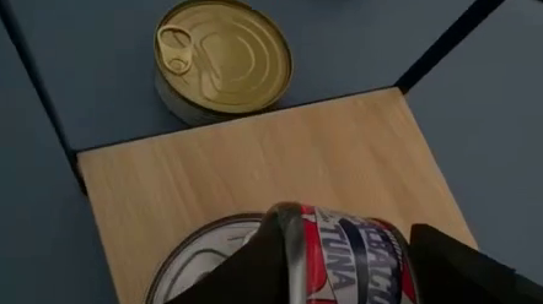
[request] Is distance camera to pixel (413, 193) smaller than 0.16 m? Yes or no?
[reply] No
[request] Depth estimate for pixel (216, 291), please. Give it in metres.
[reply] 0.069 m
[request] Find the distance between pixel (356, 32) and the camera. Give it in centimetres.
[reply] 33.3 cm
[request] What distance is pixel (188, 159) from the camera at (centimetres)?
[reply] 20.2 cm
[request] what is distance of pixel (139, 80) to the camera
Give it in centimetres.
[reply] 26.2 cm
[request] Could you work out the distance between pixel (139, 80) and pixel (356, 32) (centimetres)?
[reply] 17.7 cm
